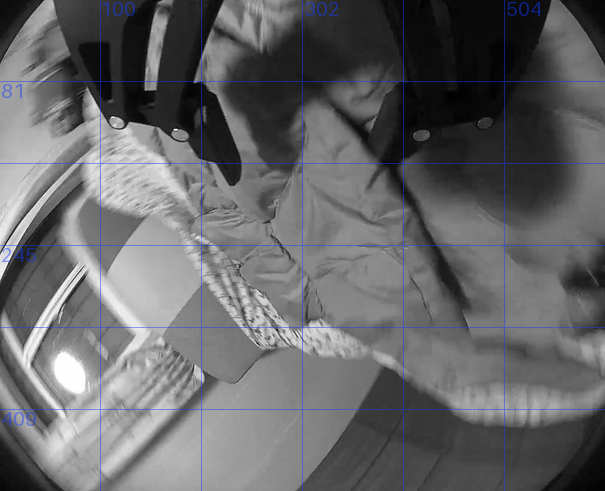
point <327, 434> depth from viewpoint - 1130 mm
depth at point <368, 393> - 1357 mm
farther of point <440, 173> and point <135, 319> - point <135, 319>
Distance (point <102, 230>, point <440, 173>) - 1179 mm
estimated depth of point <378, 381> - 1401 mm
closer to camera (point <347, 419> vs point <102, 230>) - point <102, 230>
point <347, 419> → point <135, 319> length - 1487 mm
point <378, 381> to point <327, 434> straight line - 540 mm
